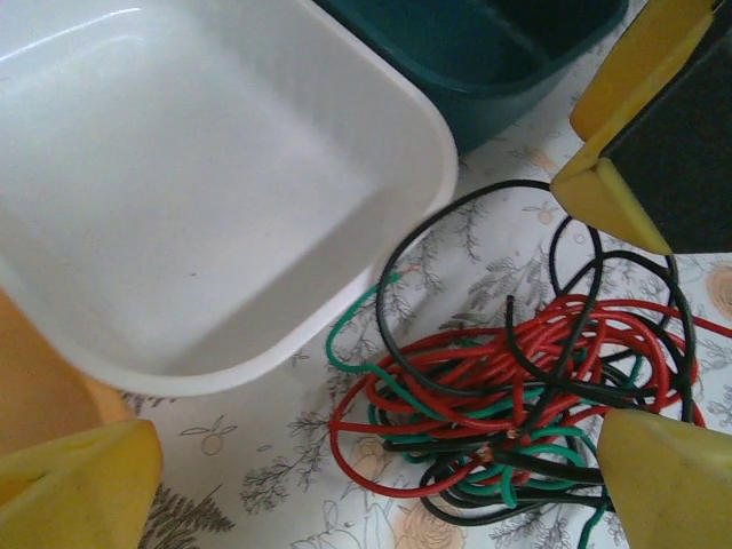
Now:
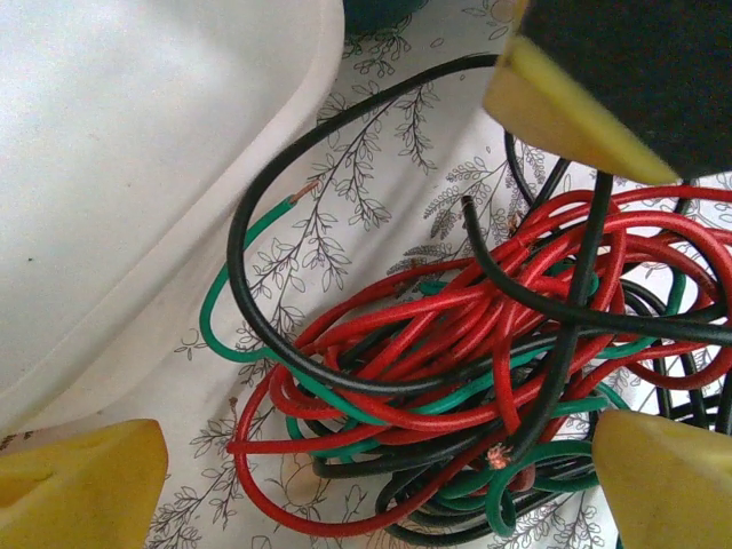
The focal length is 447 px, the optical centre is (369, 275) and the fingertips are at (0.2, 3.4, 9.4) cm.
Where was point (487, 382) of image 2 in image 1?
[508, 404]
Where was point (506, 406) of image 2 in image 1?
[518, 415]
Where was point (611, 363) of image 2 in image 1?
[587, 410]
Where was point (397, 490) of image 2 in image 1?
[436, 471]
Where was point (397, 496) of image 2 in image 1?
[435, 476]
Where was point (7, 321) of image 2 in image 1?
[171, 315]
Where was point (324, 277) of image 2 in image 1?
[394, 323]
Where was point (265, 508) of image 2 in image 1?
[346, 469]
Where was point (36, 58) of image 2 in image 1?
[210, 137]
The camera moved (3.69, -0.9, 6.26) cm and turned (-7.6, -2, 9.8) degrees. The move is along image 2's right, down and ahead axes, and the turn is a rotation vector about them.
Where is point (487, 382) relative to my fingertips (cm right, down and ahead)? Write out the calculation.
In image 1: (508, 404)
Lens distortion: small
With the camera's turn undone = (508, 404) rotated by (7.6, 2, -9.8) degrees = (536, 317)
Parallax in y = 317 - 382 = -65 px
Pixels from centre = 317 - 275 = 42 px
Depth = (focal length × move down - pixels from centre × move ahead) / parallax = (447 × (-0.9) - 42 × 6.26) / (-65) = (-402.3 - 262.92) / (-65) = -665.22 / (-65) = 10.2 cm
Right of the camera = (x - centre x) × depth / focal length = (487 - 369) × 10.2 / 447 = 2.7 cm
Down from the camera = (y - centre y) × depth / focal length = (382 - 275) × 10.2 / 447 = 2.4 cm
Offset = (right, down, depth) - fingertips = (2.7, 2.4, 10.2) - (0.2, 3.4, 9.4) = (2.5, -1.0, 0.8) cm
If I closed now, would that point be between the fingertips? maybe
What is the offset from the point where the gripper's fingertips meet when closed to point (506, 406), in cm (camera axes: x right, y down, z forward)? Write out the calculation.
In image 1: (518, 415)
Lens distortion: small
With the camera's turn undone = (518, 415) rotated by (7.6, 2, -9.8) degrees = (547, 326)
Parallax in y = 326 - 406 = -80 px
Pixels from centre = 326 - 275 = 51 px
Depth = (focal length × move down - pixels from centre × move ahead) / parallax = (447 × (-0.9) - 51 × 6.26) / (-80) = (-402.3 - 319.26) / (-80) = -721.56 / (-80) = 9.0 cm
Right of the camera = (x - centre x) × depth / focal length = (506 - 369) × 9.0 / 447 = 2.8 cm
Down from the camera = (y - centre y) × depth / focal length = (406 - 275) × 9.0 / 447 = 2.6 cm
Offset = (right, down, depth) - fingertips = (2.8, 2.6, 9.0) - (0.2, 3.4, 9.4) = (2.6, -0.8, -0.4) cm
If I closed now, would that point be between the fingertips? maybe
